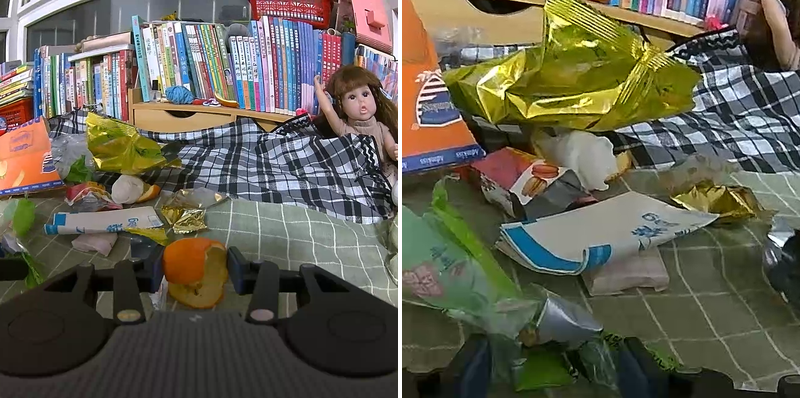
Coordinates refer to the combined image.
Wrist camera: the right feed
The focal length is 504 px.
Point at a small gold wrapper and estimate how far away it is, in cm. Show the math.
Pixel: (716, 200)
Opposite edges: (672, 195), (762, 209)
Size in pixels = sqrt((762 - 672)**2 + (209 - 195)**2) = 91 px
Physical size ~ 5.6 cm
Distance = focal length * physical size / size in pixels = 504 * 5.6 / 91 = 31.0 cm
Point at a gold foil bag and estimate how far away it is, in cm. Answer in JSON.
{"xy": [575, 79], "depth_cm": 26.2}
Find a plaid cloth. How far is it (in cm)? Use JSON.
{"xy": [763, 120], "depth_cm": 49.8}
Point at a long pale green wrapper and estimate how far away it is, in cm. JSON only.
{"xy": [427, 267], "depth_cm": 16.7}
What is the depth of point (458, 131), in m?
0.224
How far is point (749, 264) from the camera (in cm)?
27.1
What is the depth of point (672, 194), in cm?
30.2
